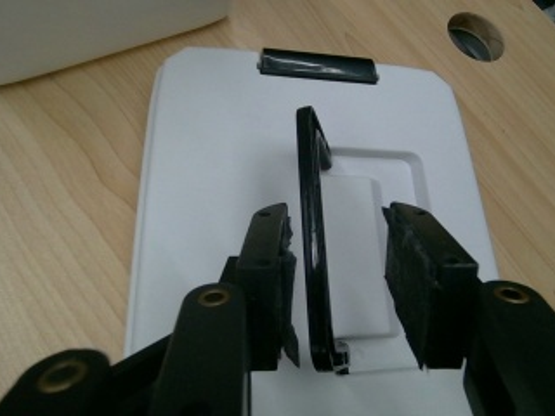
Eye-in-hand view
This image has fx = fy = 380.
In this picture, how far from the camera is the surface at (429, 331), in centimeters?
7.6 cm
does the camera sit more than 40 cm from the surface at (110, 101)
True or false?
false
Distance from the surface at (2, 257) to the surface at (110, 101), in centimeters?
9.7 cm
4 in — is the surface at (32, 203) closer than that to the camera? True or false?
false
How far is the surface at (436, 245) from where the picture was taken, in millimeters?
79 mm
